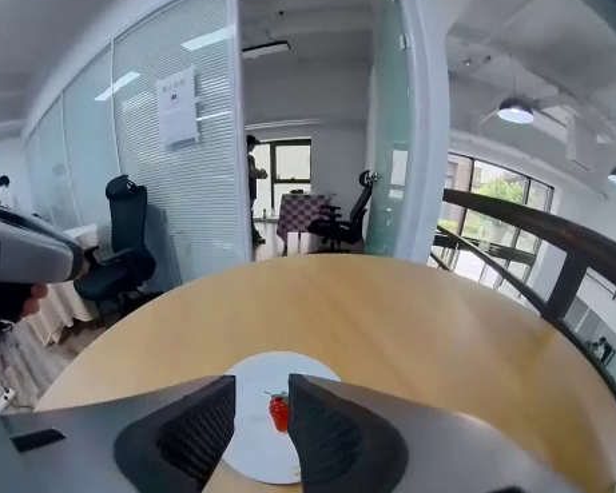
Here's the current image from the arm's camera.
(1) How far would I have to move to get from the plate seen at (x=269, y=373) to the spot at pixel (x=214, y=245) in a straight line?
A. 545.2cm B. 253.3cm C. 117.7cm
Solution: C. 117.7cm
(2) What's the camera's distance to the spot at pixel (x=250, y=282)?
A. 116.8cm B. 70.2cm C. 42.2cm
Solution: C. 42.2cm
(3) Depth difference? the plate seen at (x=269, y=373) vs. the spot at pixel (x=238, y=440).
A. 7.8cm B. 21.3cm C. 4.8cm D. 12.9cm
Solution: A. 7.8cm
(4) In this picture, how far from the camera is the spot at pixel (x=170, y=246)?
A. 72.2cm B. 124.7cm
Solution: B. 124.7cm
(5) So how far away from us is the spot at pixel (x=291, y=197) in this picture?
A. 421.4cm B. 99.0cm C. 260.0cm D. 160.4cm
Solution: C. 260.0cm
